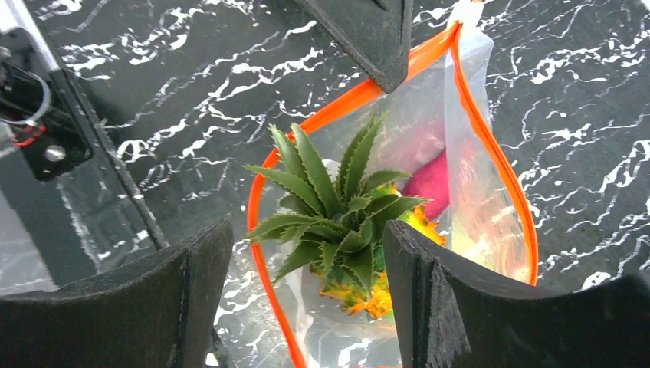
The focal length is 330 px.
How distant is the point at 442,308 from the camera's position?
8.0cm

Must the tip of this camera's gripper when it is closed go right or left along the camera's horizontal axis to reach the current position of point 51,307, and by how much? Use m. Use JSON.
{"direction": "left", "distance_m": 0.031}

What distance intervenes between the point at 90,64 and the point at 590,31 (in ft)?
2.164

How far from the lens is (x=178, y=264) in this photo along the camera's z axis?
9.3cm

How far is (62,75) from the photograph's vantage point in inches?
16.38

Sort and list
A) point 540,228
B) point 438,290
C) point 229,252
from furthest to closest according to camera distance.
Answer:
point 540,228 > point 229,252 > point 438,290

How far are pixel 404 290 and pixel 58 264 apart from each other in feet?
1.422

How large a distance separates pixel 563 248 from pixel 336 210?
0.364 meters

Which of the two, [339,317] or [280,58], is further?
[280,58]

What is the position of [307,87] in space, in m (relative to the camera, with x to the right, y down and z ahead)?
(-0.022, -0.127, 0.421)

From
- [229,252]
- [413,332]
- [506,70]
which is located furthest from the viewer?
[506,70]

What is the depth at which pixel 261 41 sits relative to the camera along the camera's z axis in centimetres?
42.9

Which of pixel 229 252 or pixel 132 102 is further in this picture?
pixel 132 102

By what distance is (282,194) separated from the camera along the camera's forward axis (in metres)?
0.401

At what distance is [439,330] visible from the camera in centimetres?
8.3

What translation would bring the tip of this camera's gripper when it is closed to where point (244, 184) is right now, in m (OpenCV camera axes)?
(-0.090, -0.021, 0.252)

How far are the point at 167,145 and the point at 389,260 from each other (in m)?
0.357

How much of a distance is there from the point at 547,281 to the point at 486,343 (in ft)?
1.369

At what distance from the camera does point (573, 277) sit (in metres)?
0.395

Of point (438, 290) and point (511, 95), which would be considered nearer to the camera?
point (438, 290)

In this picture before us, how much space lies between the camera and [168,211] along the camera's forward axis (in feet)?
1.295

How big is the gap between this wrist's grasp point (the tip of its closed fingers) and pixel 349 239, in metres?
0.038

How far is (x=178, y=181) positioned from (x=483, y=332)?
0.399 metres

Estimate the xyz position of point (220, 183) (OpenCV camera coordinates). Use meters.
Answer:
(-0.127, -0.005, 0.401)

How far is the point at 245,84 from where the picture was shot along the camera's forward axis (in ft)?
1.377

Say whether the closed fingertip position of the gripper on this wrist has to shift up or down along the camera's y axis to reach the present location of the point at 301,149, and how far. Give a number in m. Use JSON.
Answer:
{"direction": "up", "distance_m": 0.036}

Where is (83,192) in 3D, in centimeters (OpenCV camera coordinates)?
(-29.2, 0.6, 39.7)
